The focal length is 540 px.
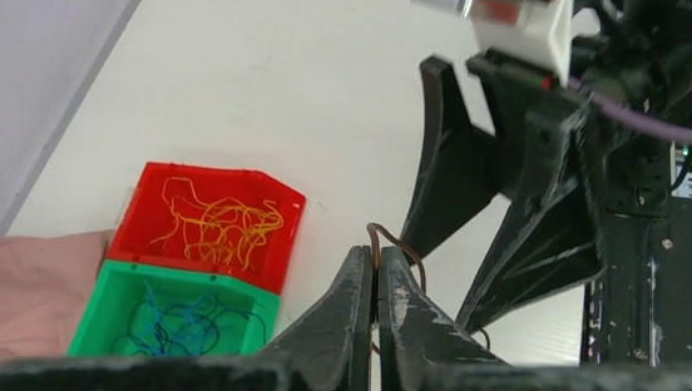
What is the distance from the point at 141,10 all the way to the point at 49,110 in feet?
0.71

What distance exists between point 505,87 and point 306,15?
24.14 inches

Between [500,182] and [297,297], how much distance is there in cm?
34.6

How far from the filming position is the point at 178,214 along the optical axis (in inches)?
24.93

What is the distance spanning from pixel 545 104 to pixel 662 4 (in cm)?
8.1

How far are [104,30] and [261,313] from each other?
0.56 m

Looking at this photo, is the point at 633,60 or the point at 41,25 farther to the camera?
the point at 41,25

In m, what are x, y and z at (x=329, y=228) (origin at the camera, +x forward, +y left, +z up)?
(0.644, 0.019, -0.039)

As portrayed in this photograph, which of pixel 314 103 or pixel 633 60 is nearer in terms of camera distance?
pixel 633 60

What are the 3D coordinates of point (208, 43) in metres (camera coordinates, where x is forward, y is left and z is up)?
(0.818, 0.203, 0.227)

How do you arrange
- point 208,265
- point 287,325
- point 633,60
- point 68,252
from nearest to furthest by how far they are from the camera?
point 633,60, point 208,265, point 287,325, point 68,252

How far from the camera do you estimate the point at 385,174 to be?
66.5 cm

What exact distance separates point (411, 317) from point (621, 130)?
0.22m

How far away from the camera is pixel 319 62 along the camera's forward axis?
76.7 cm

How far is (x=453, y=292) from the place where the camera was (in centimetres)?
58.4

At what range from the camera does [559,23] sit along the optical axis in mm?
226

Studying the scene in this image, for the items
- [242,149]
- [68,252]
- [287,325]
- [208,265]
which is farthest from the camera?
[242,149]

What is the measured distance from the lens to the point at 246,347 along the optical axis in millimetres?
547

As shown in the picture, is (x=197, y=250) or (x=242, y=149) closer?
(x=197, y=250)

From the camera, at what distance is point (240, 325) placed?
60.3cm

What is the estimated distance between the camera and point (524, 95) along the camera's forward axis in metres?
0.24

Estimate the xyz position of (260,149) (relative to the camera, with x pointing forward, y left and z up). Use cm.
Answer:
(71.3, 11.0, 5.9)

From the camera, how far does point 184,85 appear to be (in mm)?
785
